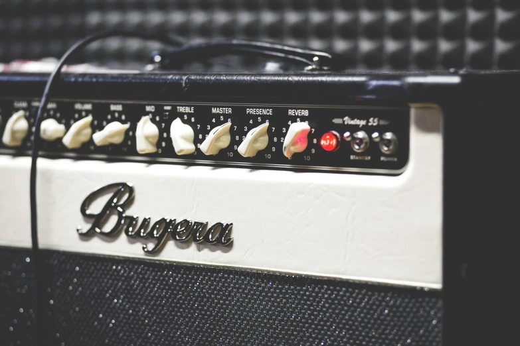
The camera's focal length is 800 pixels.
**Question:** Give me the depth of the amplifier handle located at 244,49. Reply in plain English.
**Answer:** The range from the camera to the amplifier handle located at 244,49 is 0.898m.

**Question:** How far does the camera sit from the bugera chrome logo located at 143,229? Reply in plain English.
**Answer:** From the lens, the bugera chrome logo located at 143,229 is about 0.845m away.

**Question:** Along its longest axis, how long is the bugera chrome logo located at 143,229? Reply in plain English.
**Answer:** In the real world, the longest dimension of the bugera chrome logo located at 143,229 is about 0.164m.

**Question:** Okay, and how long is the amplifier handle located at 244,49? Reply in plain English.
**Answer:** The span of the amplifier handle located at 244,49 along its longest direction is 0.215m.

